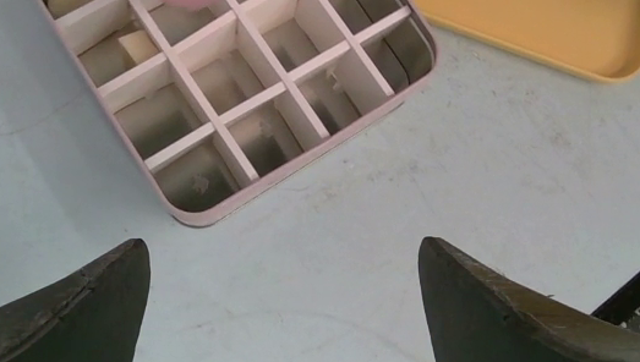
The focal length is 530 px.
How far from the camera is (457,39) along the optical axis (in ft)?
1.247

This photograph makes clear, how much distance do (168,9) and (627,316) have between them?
0.370 meters

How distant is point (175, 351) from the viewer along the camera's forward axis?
30.6cm

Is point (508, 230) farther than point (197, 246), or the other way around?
point (508, 230)

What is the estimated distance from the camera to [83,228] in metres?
0.307

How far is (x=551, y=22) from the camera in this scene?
1.297 feet

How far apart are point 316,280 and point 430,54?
15.6 cm

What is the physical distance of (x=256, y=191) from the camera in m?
0.295

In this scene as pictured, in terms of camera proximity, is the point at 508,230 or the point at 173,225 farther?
the point at 508,230

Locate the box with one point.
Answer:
[197, 214]

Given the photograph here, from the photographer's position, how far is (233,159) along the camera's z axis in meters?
0.288

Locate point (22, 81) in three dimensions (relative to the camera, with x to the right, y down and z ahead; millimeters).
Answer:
(-185, -62, 315)

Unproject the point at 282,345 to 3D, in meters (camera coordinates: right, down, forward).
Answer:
(-0.024, 0.100, 0.319)

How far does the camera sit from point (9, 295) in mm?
292

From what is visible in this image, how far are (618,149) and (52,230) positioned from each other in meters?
0.388

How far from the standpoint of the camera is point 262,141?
13.14 inches

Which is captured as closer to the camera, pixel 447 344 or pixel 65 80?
pixel 447 344

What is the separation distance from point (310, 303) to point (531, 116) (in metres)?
0.205
